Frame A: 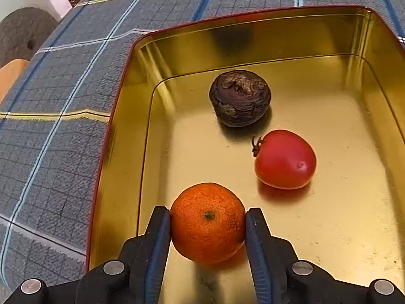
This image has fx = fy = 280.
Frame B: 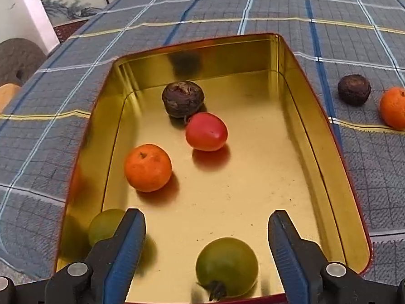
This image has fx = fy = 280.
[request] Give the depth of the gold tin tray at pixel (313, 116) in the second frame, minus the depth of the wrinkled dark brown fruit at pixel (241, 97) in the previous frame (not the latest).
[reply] 0.035m
